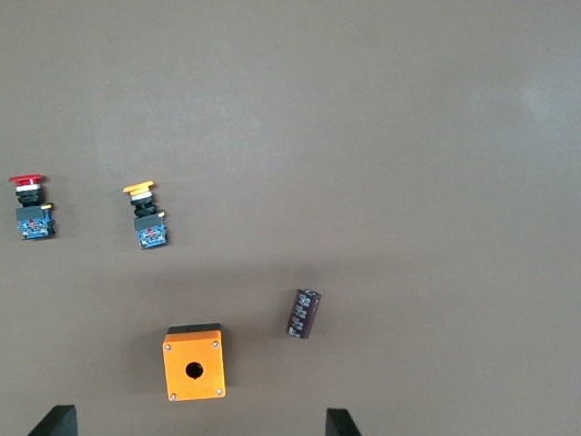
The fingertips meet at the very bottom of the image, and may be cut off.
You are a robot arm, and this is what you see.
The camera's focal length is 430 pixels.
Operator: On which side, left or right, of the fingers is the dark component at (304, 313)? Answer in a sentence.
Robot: Horizontally, the dark component at (304, 313) is offset from the gripper to the right.
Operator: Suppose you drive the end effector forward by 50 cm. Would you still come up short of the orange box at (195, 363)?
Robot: No.
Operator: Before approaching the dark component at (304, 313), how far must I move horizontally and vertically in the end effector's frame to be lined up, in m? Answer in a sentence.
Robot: Aligning the claw with the dark component at (304, 313) in the end effector's frame takes 0.107 m right and 0.049 m down.
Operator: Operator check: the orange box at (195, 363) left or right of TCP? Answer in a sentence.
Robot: To reach the orange box at (195, 363), the hand has to go left.
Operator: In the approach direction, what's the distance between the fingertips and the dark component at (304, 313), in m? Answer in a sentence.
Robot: Counting only the direction the gripper points, the dark component at (304, 313) is ahead of the jaw tips by 0.384 m.
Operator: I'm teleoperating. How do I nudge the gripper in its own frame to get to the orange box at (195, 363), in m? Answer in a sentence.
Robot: In the end effector's frame, the offset from the fingertips to the orange box at (195, 363) is 0.034 m left, 0.107 m down and 0.361 m forward.
